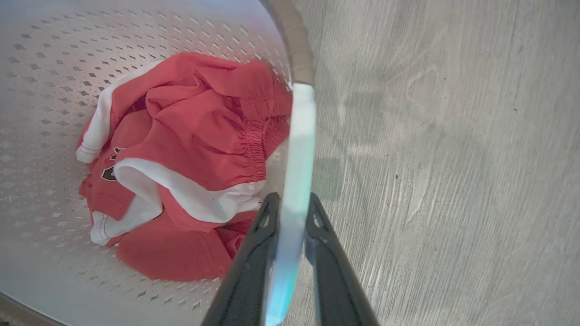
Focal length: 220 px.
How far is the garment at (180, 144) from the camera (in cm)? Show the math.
True size ≈ 20.8 cm
Edge pixels: (133, 264), (214, 58)
Apparent size = √((214 - 133)² + (264 - 58)²) = 221 px
Distance = focal length · true size / apparent size = 220 · 20.8 / 221 = 20.7 cm
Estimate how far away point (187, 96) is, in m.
0.198
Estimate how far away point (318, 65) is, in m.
0.242
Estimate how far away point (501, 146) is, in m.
0.211
